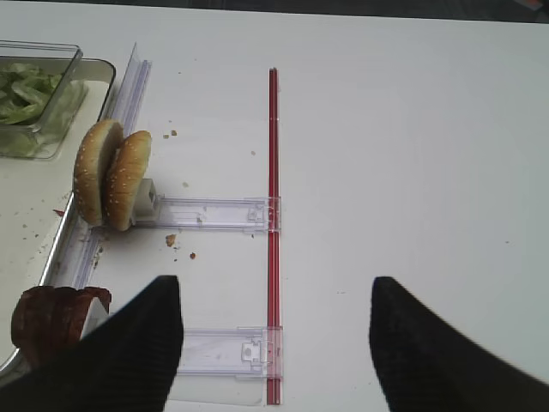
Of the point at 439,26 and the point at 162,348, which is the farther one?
the point at 439,26

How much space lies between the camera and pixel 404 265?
0.387 metres

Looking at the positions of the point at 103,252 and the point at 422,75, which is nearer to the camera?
the point at 103,252

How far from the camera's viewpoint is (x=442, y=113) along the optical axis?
1.692 ft

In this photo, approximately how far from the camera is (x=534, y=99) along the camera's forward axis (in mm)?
543

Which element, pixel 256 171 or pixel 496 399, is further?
pixel 256 171

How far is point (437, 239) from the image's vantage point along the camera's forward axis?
0.406m

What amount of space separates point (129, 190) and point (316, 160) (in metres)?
0.207

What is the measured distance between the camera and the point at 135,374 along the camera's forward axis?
86 millimetres

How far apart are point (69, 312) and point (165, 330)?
218 mm

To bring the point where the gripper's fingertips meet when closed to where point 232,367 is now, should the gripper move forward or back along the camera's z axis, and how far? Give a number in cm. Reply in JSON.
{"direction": "forward", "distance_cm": 20.6}

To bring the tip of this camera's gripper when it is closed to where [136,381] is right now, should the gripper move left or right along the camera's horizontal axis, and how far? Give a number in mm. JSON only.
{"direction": "left", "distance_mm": 29}

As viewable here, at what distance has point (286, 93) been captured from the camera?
526mm

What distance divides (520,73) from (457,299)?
370 millimetres

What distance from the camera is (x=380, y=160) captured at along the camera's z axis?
0.465m

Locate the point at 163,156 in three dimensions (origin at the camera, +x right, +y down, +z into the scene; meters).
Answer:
(-0.122, -0.039, 0.451)

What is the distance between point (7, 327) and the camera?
33.3cm

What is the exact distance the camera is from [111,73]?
50.6 cm

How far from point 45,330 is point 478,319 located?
335 millimetres

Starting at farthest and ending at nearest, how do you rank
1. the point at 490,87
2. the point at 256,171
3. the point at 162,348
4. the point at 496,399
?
the point at 490,87, the point at 256,171, the point at 162,348, the point at 496,399

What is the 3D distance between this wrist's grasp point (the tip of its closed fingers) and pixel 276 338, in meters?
0.236

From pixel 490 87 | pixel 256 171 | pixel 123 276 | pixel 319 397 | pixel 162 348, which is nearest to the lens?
pixel 162 348

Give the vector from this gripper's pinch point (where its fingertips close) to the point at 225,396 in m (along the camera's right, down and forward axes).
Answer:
(-0.038, 0.118, 0.194)

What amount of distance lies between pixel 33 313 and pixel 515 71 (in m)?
0.619

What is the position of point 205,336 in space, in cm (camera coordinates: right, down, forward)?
(-5.8, 11.6, 33.8)

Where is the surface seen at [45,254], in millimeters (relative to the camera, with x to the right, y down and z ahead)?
(-204, 54, 373)

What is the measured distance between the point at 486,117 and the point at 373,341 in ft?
1.579
